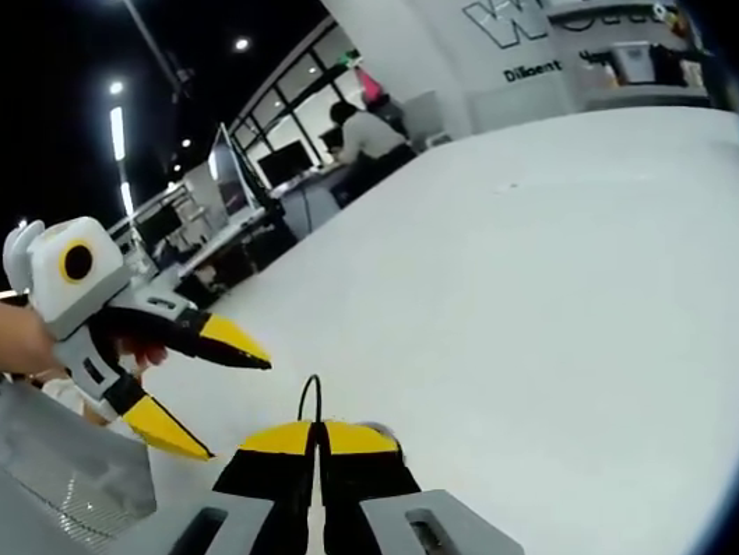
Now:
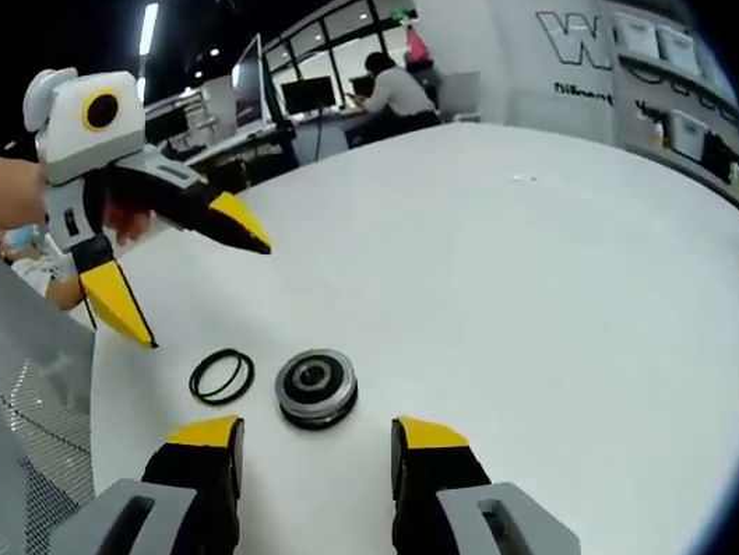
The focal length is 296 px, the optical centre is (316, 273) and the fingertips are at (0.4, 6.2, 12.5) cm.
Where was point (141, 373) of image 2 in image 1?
[204, 478]
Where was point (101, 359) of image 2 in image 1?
[159, 470]
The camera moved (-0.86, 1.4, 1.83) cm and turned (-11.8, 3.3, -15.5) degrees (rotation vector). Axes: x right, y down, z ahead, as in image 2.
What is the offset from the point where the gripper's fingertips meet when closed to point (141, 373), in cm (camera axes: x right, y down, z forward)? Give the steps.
In image 1: (204, 478)
Lens distortion: too large to triangulate
Depth ≈ 19.9 cm
Right of the camera ≈ -14.1 cm
Down from the camera ≈ 8.1 cm
From the fingertips = (right, down, depth) - fingertips = (-14.1, 8.1, 19.9) - (0.4, 6.2, 12.5) = (-14.5, 1.9, 7.4) cm
Between the fingers? no
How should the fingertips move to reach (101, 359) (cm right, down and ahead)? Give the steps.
In image 1: (159, 470)
Lens distortion: too large to triangulate
Depth ≈ 22.6 cm
Right of the camera ≈ -21.2 cm
Down from the camera ≈ 8.6 cm
From the fingertips = (right, down, depth) - fingertips = (-21.2, 8.6, 22.6) - (0.4, 6.2, 12.5) = (-21.6, 2.4, 10.1) cm
Between the fingers? no
